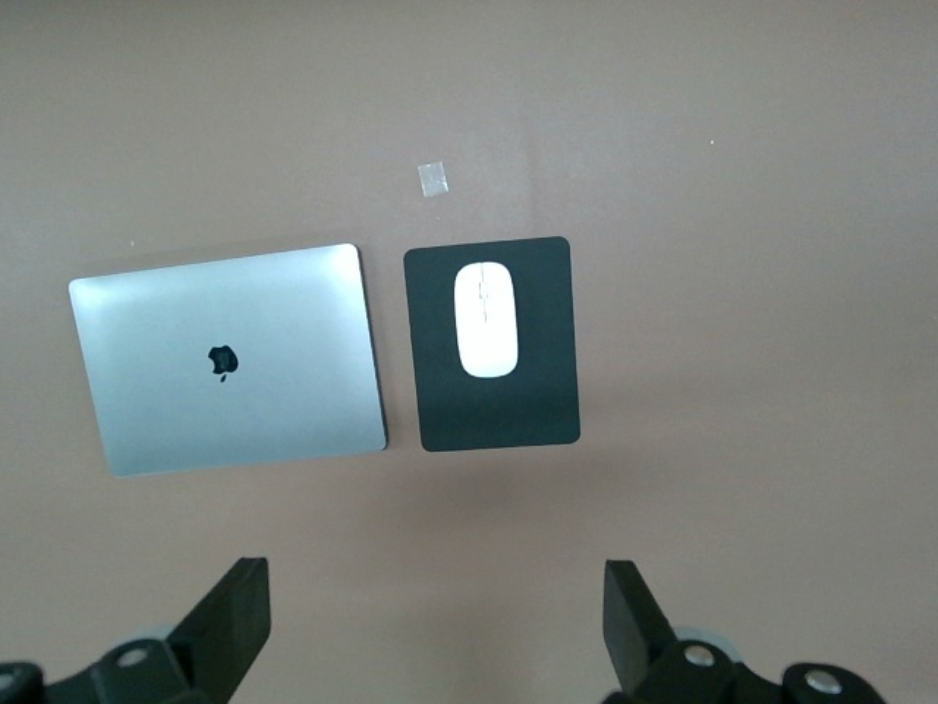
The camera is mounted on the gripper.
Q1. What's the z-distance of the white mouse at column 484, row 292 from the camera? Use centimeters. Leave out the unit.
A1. 56.1

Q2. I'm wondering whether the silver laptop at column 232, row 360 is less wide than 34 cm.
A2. yep

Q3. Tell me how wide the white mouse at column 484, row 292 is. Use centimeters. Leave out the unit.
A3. 5.8

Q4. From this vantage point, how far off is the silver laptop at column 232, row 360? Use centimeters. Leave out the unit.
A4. 57.5

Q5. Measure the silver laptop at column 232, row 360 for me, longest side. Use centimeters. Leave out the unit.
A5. 30.2

